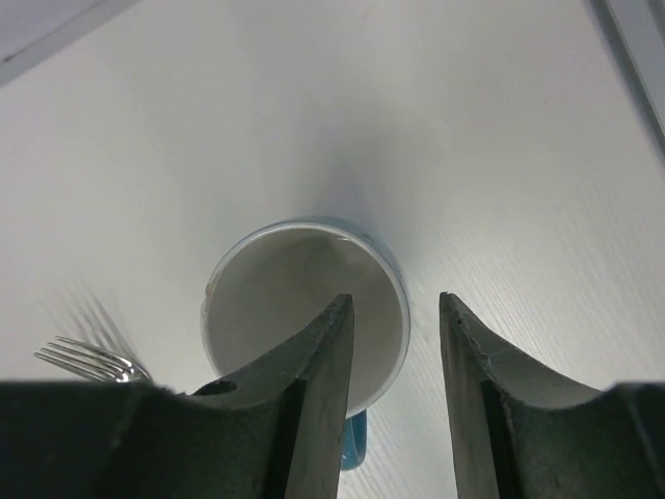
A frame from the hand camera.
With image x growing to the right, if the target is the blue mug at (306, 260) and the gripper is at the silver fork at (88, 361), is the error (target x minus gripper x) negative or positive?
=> positive
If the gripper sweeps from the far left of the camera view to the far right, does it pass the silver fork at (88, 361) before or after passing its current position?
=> before
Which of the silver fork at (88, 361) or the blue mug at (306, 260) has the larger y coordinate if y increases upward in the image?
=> the blue mug
